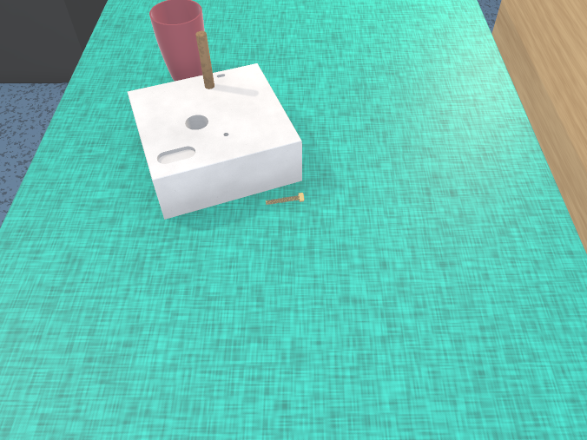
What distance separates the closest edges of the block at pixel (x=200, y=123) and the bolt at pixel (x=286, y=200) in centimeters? 1.5
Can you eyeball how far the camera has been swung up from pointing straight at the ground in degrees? 40
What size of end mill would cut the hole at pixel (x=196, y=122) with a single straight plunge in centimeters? 2.1
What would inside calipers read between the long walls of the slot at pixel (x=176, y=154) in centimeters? 1.6
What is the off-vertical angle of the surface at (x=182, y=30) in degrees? 1
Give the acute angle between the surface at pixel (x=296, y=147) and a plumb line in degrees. 0
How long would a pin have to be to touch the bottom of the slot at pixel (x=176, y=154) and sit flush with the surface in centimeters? 0.4
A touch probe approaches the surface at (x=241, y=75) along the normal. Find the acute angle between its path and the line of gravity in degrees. 0
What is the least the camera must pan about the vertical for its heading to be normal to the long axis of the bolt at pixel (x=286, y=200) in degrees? 11
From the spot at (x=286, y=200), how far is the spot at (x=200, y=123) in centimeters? 11.3
